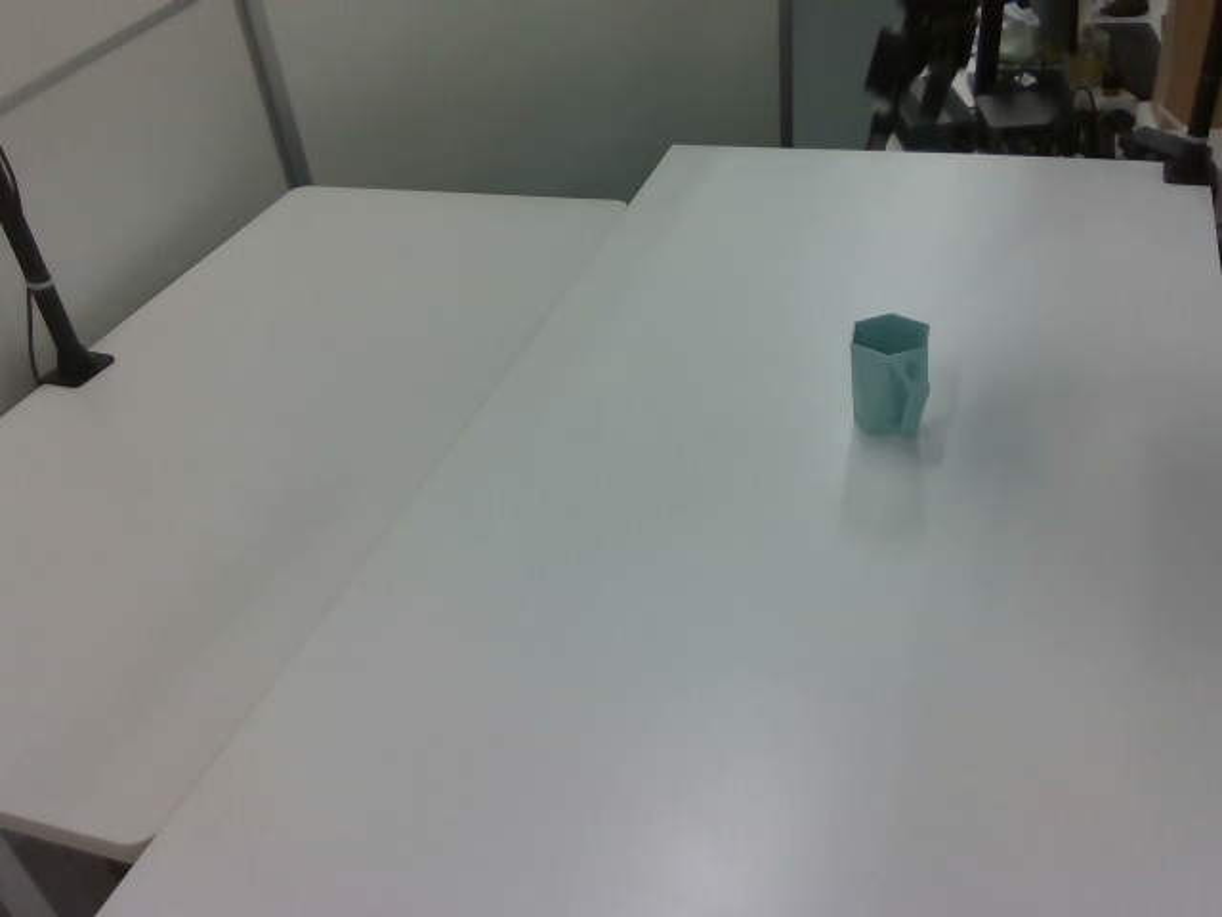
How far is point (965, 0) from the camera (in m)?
1.047
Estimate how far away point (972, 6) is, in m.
1.056
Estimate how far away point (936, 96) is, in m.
1.162
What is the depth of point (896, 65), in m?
1.057
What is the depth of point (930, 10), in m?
1.051
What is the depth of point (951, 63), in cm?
112.3
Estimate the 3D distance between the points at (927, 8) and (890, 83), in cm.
7.1
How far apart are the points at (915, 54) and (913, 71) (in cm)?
1.6
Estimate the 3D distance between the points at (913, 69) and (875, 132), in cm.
6.8
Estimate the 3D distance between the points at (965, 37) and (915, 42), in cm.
9.8
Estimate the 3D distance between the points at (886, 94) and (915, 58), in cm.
5.1
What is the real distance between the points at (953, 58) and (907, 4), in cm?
8.8
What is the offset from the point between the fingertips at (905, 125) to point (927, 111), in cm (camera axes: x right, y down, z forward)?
2.8, -2.1, 2.5
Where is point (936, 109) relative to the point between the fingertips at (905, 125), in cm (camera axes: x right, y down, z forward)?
3.5, -2.0, 1.8
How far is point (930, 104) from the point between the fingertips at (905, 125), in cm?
4.4
